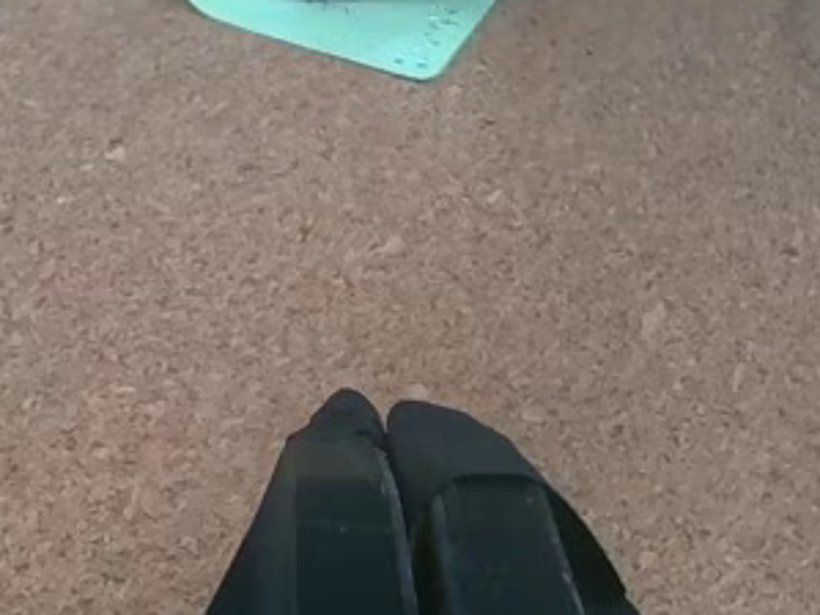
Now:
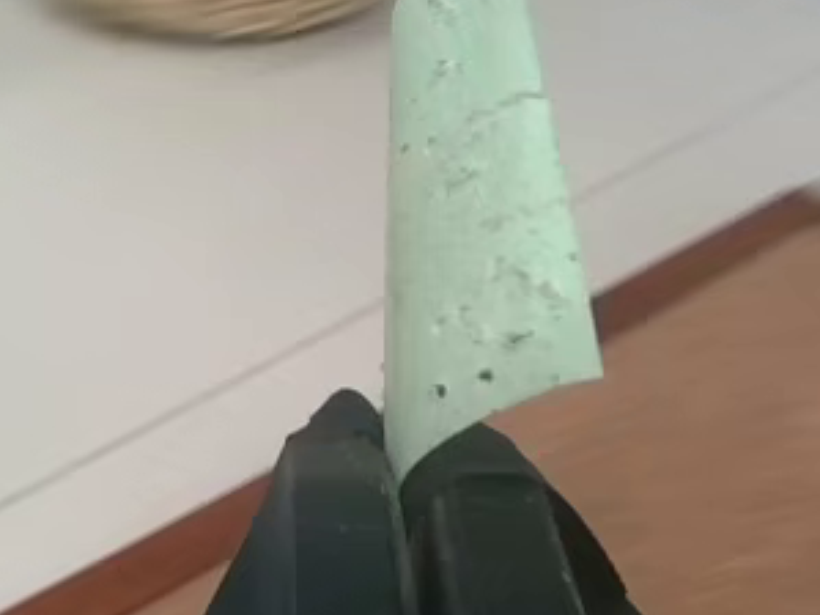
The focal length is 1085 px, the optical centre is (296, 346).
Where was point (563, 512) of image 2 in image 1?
on the gripper
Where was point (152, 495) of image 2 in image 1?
out of view
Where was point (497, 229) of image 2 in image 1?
moved
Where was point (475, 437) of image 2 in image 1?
on the gripper
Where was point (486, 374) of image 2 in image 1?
moved
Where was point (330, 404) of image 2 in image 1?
on the gripper
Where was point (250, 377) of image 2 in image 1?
out of view
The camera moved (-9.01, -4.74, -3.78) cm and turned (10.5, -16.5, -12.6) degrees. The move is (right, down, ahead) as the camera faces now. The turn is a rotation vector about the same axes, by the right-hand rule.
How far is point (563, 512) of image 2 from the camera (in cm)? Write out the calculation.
Same point in image 1: it moves with the camera, so can't triangulate
Estimated depth ≈ 7.3 cm
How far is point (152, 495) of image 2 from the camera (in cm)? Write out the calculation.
Same point in image 1: out of view, so can't triangulate
Estimated depth ≈ 29.5 cm
